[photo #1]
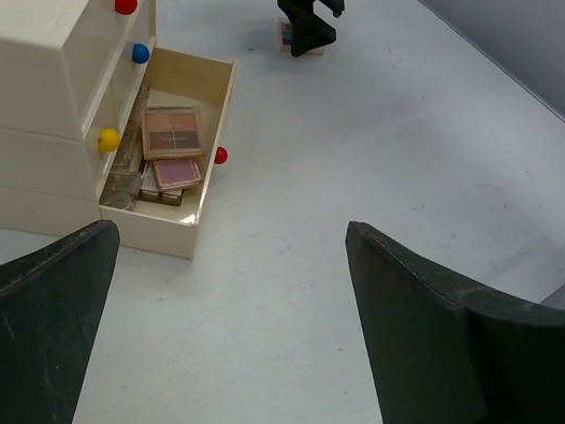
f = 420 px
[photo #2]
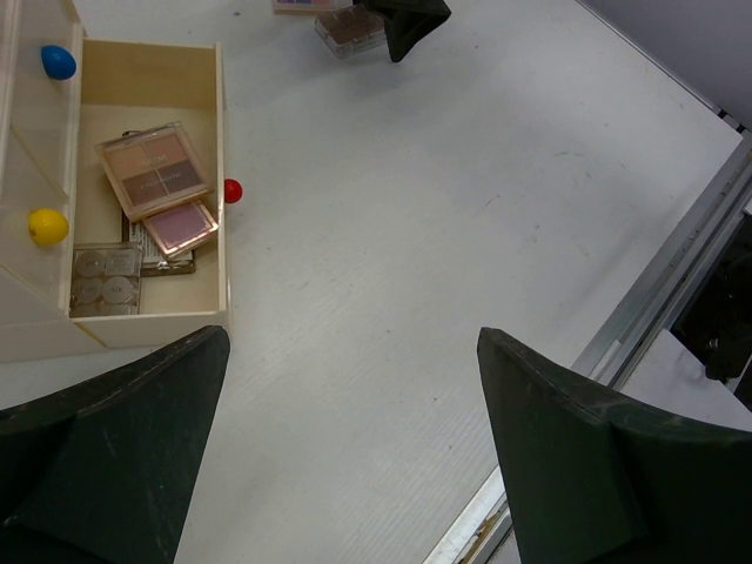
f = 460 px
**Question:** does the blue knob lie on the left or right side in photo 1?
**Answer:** left

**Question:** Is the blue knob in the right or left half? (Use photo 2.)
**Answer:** left

